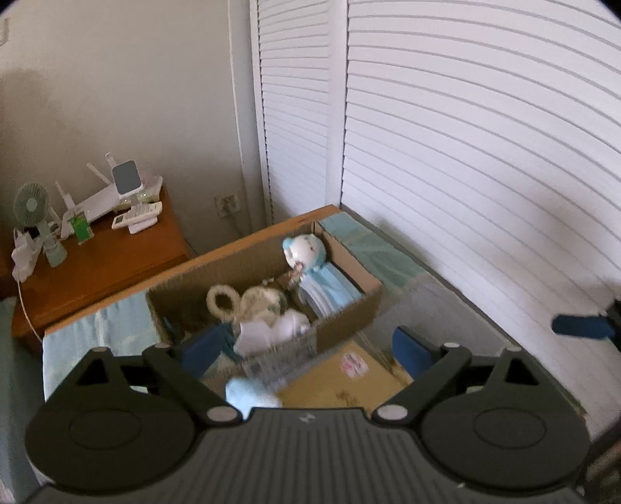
does the camera sit more than 40 inches from the point at <65, 267>
Return a boolean. false
How far into the scene is the point at <392, 161>, counting from the camera? Round it. approx. 16 inches
Find the distance between the point at <245, 106> and the point at <404, 126>. Round it. approx. 24 inches
What's the length of the vector from the point at <65, 267> to the point at <508, 280>? Round it. approx. 33 inches
Depth of the point at <245, 106> from the viewer? Round it. approx. 31 inches
Please report the distance between the lens and the point at <404, 126>. Round it. approx. 14 inches
If I drew a straight line from the point at <123, 208> to the point at <392, 161>, how long would it be? Round it. approx. 26 inches
